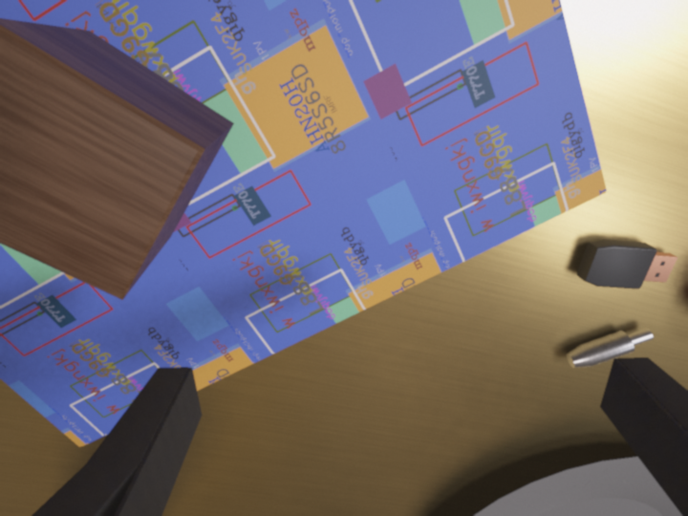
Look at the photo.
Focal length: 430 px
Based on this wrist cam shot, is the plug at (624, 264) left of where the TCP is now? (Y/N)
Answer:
N
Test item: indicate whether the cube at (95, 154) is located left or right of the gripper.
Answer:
left
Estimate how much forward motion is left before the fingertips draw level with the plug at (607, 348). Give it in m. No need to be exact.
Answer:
0.09 metres
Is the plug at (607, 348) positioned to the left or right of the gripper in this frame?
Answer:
right
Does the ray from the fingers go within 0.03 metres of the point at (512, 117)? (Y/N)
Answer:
N
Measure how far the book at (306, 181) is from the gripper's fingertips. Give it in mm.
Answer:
85 millimetres
